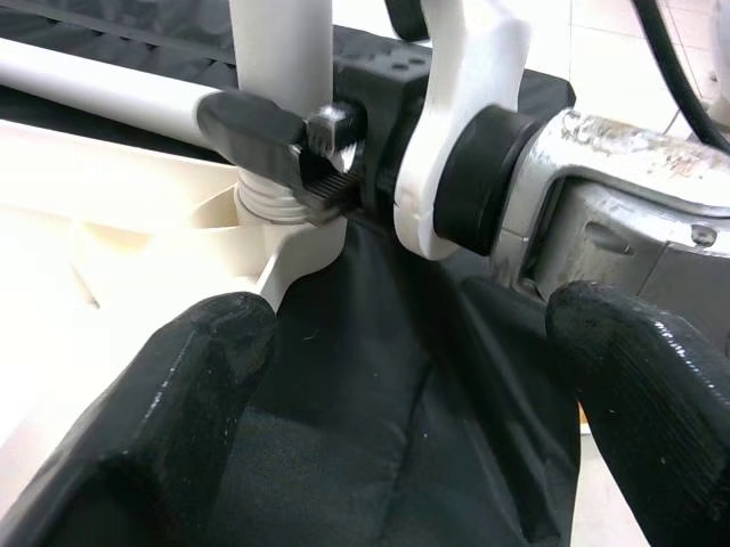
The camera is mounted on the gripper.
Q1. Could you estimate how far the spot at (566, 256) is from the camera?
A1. The spot at (566, 256) appears at a camera distance of 12.1 centimeters.

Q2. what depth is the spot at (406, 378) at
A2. The camera is separated from the spot at (406, 378) by 19.5 centimeters.

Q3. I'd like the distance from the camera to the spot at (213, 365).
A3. The distance from the camera to the spot at (213, 365) is 7.1 centimeters.

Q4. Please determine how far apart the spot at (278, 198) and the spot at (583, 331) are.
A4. The vector from the spot at (278, 198) to the spot at (583, 331) has a length of 12.6 centimeters.

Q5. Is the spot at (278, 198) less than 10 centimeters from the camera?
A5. no

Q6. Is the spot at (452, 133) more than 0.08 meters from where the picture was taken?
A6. yes

